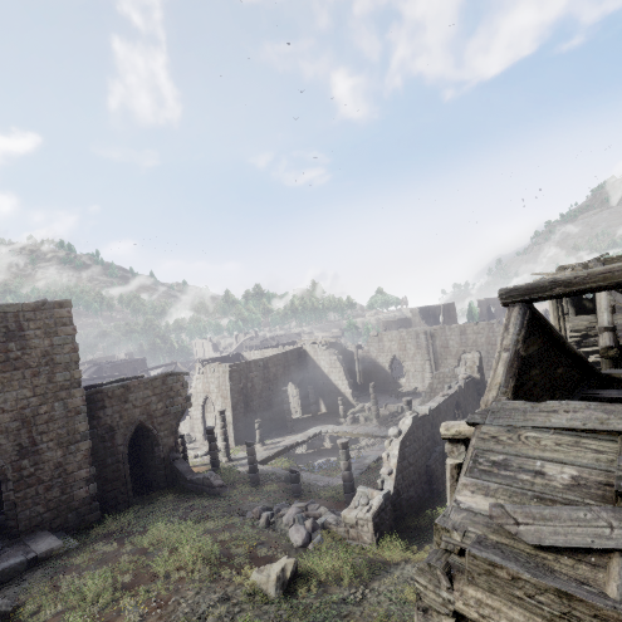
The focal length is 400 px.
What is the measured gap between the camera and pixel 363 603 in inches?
452

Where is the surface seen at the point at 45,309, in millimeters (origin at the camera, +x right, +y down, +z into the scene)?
(-12010, -52, 19096)

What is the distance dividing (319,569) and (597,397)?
31.1 feet

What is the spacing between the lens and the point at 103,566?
14538 mm

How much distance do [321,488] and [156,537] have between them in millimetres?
9641

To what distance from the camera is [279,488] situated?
22.2 m

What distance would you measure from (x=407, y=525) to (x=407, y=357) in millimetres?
30385

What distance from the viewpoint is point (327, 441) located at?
108 feet

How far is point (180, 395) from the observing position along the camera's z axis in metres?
24.4

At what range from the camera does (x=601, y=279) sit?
271 inches

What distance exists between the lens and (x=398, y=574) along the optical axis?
12877 millimetres

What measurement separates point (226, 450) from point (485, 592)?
93.4 ft

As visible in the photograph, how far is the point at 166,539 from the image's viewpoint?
15.9m

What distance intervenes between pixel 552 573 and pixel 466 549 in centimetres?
88

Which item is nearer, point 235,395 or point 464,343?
point 235,395

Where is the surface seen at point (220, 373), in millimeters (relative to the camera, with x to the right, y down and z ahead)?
(-7700, 5449, 35433)

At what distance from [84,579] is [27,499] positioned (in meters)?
6.10

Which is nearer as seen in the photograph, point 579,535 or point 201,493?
point 579,535

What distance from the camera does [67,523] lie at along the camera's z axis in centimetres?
1883

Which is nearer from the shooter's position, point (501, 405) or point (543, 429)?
point (543, 429)

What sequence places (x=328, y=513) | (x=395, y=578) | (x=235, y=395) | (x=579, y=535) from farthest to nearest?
(x=235, y=395), (x=328, y=513), (x=395, y=578), (x=579, y=535)

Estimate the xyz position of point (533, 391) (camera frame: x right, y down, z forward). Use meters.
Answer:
(4.38, 1.59, 7.69)

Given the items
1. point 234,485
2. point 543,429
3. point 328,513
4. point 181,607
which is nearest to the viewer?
point 543,429
